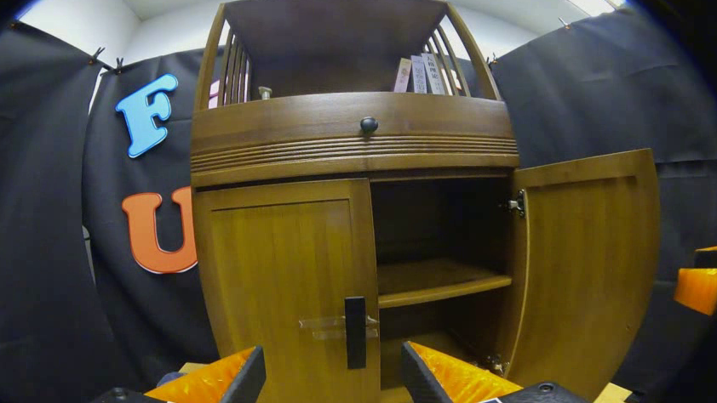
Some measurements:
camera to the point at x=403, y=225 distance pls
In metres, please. 0.719
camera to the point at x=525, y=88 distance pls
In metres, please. 0.933
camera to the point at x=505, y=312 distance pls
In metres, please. 0.427
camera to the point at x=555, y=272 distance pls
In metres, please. 0.324
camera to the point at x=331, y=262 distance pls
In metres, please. 0.374
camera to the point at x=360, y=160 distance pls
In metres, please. 0.383
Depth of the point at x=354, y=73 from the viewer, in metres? 0.778
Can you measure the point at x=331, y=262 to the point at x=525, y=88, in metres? 1.165
